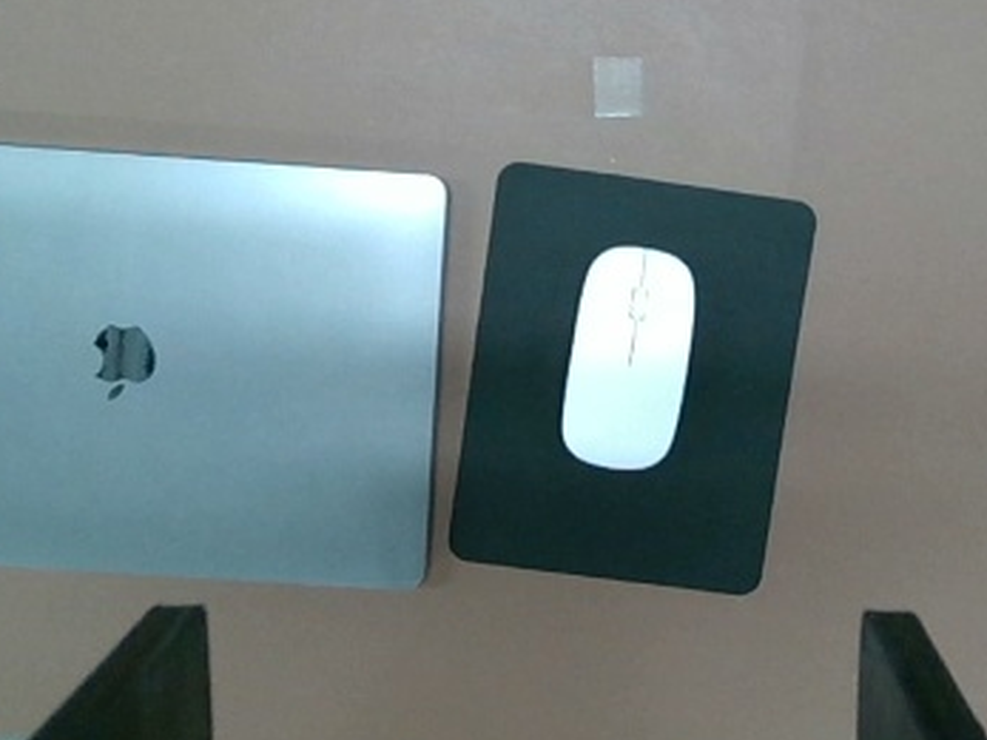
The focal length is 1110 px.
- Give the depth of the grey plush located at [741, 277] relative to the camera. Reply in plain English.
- No grey plush in view, so I can't say.
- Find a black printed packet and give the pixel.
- I'd need a view that shows the black printed packet, and this one doesn't.
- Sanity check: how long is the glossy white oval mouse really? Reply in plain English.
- I'd put the glossy white oval mouse at 0.116 metres.
